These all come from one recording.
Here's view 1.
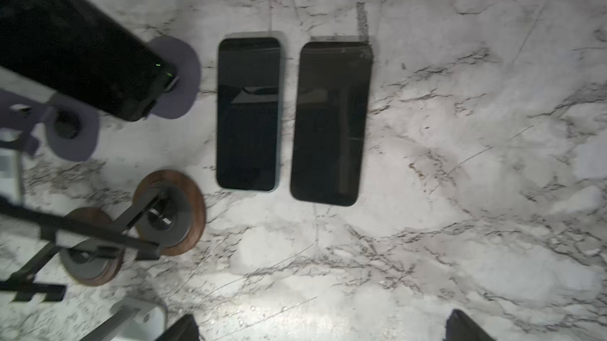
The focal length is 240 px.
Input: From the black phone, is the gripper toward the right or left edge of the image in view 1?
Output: right
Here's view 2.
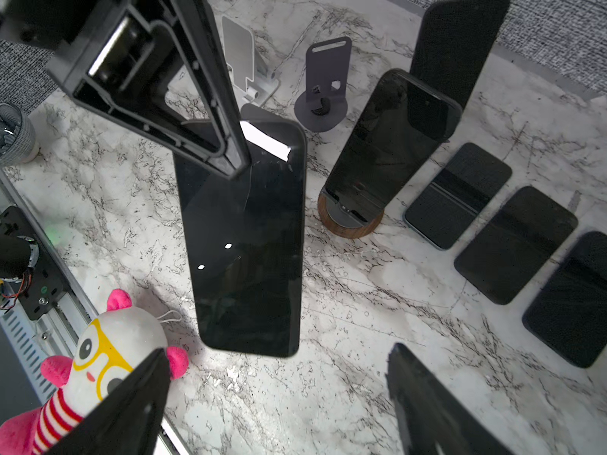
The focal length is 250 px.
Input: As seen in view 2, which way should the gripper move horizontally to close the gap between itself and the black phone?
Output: right
